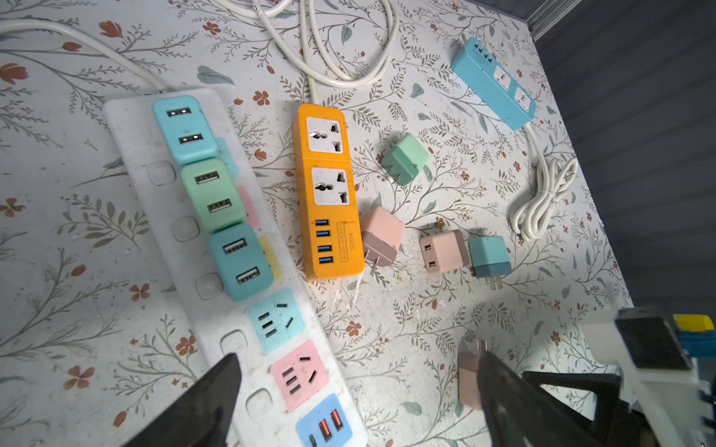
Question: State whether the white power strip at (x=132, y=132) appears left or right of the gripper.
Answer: left

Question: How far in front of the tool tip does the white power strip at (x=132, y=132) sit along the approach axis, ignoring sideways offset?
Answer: 126 millimeters

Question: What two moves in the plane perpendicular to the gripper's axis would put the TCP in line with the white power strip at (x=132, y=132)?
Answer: left by 161 millimeters / up by 62 millimeters

